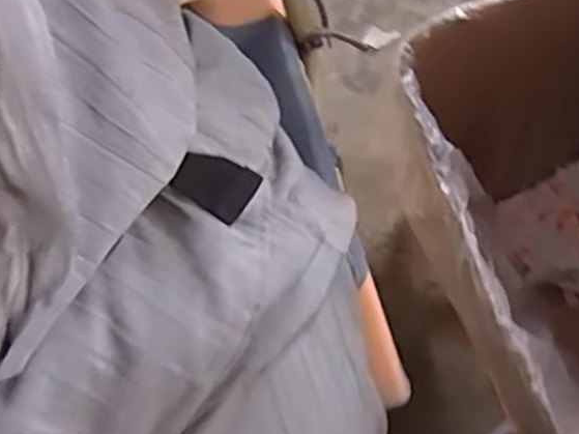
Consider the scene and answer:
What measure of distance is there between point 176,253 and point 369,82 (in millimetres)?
770

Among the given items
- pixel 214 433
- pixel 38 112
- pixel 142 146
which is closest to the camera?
pixel 38 112

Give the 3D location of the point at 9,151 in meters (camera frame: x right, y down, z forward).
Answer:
(-0.085, -0.021, 0.236)

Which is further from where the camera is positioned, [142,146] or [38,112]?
[142,146]

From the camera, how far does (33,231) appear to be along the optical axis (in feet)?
0.890

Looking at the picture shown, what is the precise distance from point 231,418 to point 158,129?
0.167 metres

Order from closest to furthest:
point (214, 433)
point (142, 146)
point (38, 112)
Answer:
point (38, 112) < point (142, 146) < point (214, 433)

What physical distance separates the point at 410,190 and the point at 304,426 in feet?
0.817

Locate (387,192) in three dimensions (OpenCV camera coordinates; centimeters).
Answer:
(14.3, -3.6, 101.2)

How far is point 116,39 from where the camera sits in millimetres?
301

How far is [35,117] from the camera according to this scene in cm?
22.7

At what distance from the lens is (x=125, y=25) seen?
31.4cm

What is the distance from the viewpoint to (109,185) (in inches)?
12.22

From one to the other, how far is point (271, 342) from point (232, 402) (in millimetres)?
37

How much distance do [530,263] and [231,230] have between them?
66.1 centimetres

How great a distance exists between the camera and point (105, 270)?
339 millimetres

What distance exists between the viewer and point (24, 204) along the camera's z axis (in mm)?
265

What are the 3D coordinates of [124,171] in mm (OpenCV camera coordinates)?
(-67, -20, 312)

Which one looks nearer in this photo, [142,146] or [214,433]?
[142,146]

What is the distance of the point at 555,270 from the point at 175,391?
0.677 m

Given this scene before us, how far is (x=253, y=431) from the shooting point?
39.7cm

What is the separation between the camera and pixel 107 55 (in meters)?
0.297
